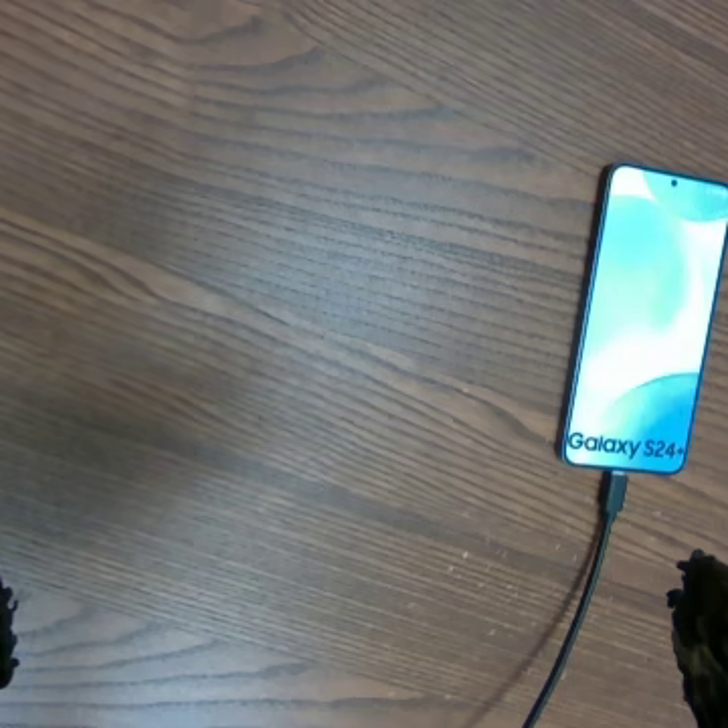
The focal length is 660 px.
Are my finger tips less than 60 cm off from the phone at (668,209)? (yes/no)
Yes
